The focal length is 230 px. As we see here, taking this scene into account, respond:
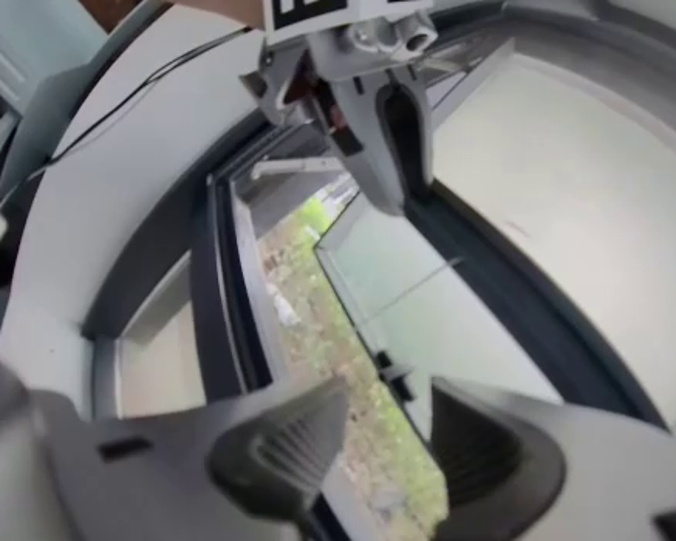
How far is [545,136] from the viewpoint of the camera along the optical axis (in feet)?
1.002

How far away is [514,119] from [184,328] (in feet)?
3.693

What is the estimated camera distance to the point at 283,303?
1987 mm

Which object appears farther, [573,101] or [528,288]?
[573,101]

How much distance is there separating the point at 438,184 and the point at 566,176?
34.9 centimetres

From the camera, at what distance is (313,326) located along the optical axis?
6.120 feet

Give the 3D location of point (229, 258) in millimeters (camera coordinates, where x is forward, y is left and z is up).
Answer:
(307, 146, 15)

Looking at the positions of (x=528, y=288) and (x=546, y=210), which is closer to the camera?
(x=528, y=288)

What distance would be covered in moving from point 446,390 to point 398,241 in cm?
45.5

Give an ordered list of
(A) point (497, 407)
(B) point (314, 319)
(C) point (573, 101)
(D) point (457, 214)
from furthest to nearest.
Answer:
(B) point (314, 319) > (C) point (573, 101) > (D) point (457, 214) > (A) point (497, 407)

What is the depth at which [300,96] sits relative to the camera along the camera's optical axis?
14.2cm

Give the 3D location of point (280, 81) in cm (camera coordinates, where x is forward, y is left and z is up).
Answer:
(11.9, 3.9, 11.4)

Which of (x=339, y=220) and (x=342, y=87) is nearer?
(x=342, y=87)

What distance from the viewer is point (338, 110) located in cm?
12.6

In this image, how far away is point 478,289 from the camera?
0.140m

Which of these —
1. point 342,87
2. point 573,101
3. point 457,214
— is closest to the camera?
point 342,87

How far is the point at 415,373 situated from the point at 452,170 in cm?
44.0

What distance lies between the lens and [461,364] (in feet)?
1.219

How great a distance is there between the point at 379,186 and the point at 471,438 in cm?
14.5

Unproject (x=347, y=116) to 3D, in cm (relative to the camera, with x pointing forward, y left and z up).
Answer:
(11.9, -0.3, 8.8)

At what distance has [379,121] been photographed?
12.9 cm

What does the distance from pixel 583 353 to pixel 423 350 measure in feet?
1.198

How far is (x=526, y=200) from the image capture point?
1.085 ft
